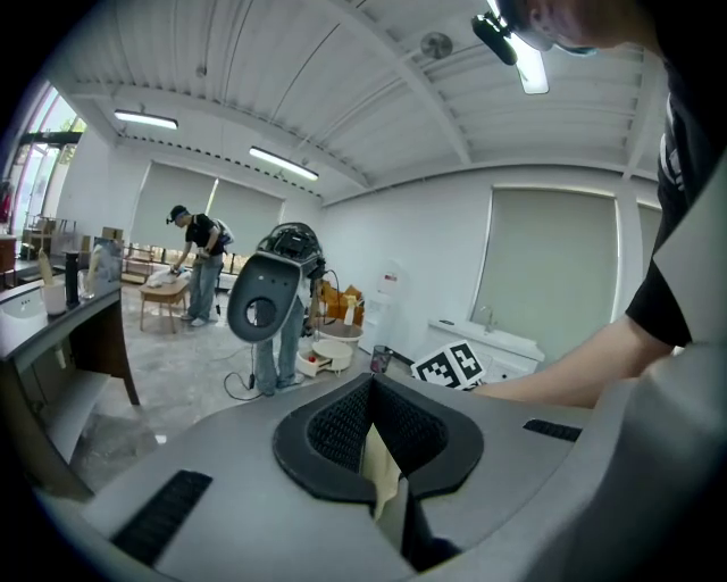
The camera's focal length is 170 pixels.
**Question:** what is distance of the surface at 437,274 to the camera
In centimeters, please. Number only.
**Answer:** 208.1

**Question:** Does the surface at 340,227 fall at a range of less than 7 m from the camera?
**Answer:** yes

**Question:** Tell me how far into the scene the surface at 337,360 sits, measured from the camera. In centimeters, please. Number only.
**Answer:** 158.8

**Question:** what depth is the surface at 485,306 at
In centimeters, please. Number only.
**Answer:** 166.2

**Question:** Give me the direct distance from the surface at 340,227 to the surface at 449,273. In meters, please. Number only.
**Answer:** 2.593

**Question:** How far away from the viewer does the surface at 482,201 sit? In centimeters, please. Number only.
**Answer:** 175.0

